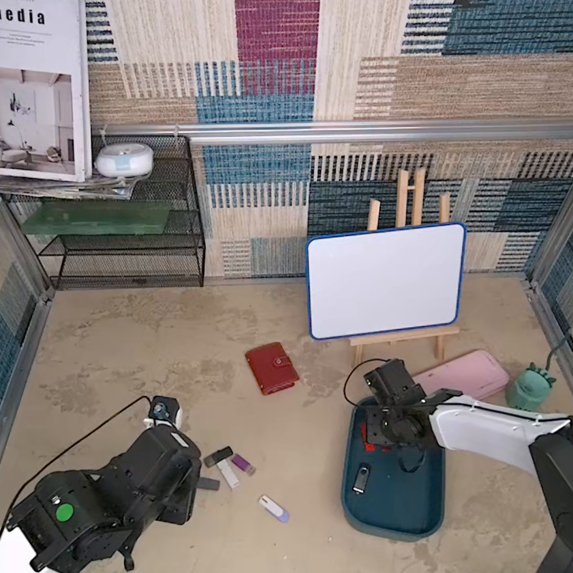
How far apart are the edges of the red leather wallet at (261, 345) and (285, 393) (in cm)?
11.9
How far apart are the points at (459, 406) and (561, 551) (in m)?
0.187
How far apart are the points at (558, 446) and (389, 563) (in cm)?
43.8
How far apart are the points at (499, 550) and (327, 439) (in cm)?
33.3
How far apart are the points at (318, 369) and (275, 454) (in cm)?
21.2
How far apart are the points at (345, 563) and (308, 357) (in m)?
0.411
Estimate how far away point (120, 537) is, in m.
0.483
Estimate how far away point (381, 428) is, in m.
0.866
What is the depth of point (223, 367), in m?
1.081
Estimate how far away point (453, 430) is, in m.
0.666
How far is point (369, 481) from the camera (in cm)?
91.1
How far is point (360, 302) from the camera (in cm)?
98.5
